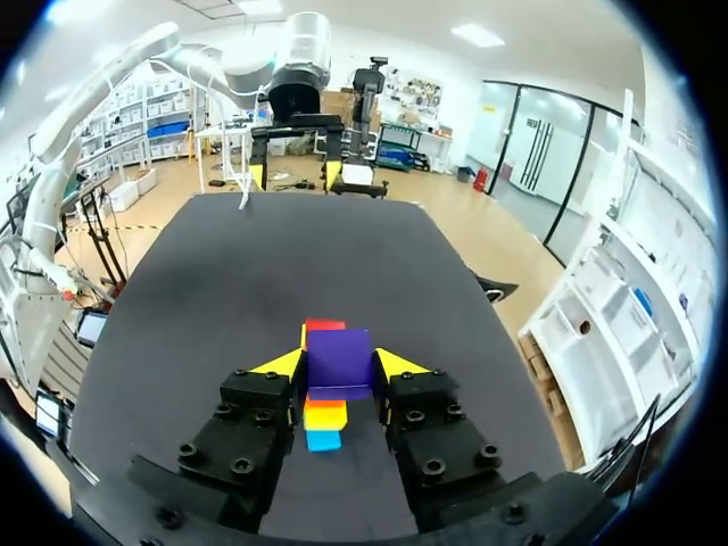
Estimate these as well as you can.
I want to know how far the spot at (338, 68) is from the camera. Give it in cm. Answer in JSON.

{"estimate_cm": 296.5}

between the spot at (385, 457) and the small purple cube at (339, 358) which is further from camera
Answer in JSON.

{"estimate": "spot at (385, 457)"}

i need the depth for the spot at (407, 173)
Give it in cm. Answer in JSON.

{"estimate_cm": 376.8}

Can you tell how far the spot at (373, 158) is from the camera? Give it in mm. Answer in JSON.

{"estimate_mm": 3556}

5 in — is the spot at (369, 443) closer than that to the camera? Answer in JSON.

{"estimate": false}

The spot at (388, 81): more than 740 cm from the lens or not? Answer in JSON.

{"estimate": false}

